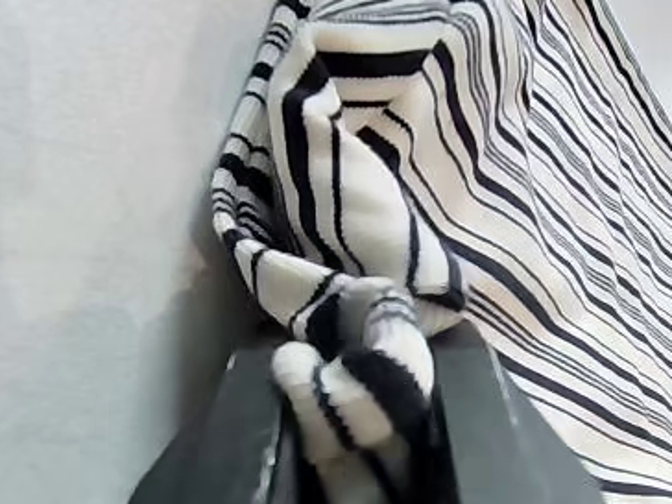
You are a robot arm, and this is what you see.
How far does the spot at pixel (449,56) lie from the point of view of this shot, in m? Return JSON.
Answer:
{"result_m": 0.104}
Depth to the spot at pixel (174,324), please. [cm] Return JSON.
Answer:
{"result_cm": 8.4}
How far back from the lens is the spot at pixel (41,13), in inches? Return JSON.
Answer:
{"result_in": 3.3}
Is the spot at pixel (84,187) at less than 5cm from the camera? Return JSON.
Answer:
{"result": false}
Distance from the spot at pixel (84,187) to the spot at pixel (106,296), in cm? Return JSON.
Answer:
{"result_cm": 1.6}
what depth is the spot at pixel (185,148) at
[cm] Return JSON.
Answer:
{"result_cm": 9.2}
